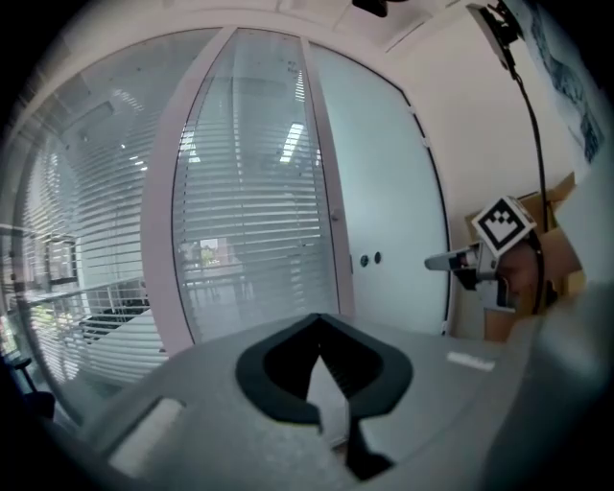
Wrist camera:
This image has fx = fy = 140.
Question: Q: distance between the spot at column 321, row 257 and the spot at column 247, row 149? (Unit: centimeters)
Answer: approx 33.1 centimeters

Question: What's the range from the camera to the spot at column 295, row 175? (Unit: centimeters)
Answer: 34.9 centimeters from the camera.

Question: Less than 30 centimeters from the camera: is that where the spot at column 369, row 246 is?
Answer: no

